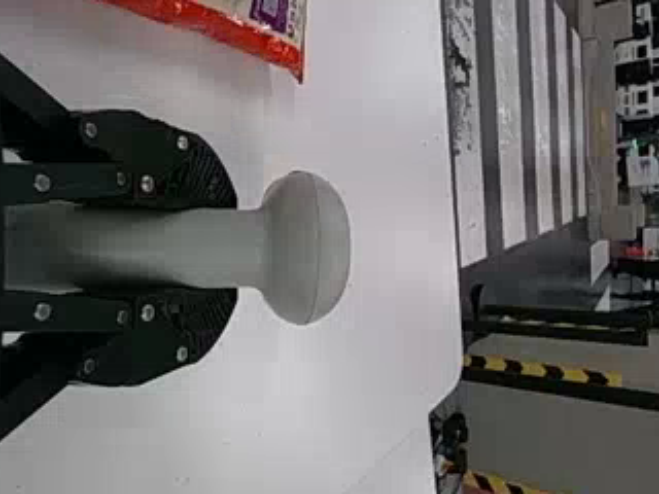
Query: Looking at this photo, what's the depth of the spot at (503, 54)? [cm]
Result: 297.9 centimetres.
